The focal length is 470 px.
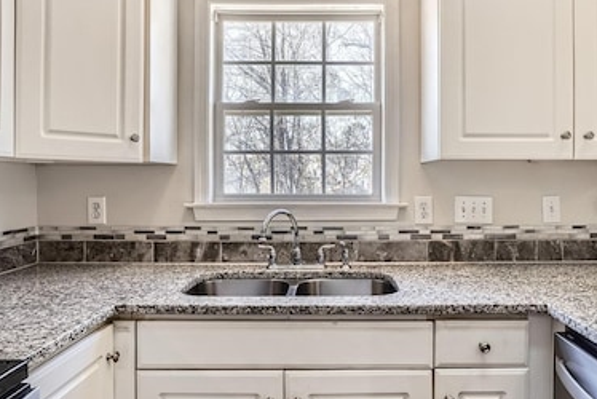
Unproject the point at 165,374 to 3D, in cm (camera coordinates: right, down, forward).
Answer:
(-39, 52, 140)

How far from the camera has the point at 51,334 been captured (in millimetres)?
1102

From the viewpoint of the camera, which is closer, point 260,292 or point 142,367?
point 142,367

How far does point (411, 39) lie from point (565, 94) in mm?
671

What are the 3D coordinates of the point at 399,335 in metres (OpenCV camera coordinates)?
(0.30, 0.41, 1.41)

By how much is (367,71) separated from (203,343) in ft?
4.60

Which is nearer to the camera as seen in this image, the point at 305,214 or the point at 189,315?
the point at 189,315

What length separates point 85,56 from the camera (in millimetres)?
1623

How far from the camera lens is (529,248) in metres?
2.05

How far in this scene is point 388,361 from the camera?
1410mm

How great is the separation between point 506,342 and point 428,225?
0.74 metres

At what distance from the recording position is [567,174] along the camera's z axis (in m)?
2.08

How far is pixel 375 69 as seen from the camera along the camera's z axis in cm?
214

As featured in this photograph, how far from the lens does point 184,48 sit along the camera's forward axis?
209 cm

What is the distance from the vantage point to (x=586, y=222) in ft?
6.79

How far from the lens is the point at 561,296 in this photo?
1.46m

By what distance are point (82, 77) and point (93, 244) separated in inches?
30.3

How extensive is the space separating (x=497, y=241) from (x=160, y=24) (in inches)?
65.5

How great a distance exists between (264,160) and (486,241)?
41.0 inches

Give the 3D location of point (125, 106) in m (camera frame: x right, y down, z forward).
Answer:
(-0.62, -0.34, 1.71)

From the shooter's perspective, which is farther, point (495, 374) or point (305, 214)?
point (305, 214)
